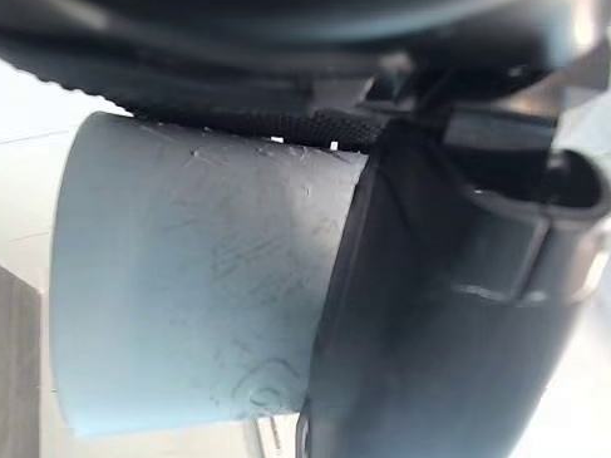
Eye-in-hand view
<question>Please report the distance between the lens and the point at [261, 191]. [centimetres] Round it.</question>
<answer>About 8 cm</answer>
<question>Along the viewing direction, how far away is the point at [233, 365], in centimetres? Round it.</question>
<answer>About 8 cm</answer>
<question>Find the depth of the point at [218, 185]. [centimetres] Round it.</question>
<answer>About 8 cm</answer>
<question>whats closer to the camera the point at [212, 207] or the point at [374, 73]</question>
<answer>The point at [374, 73]</answer>
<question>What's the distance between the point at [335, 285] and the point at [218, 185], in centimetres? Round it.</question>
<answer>About 3 cm</answer>
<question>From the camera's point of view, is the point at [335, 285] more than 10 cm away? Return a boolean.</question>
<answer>False</answer>
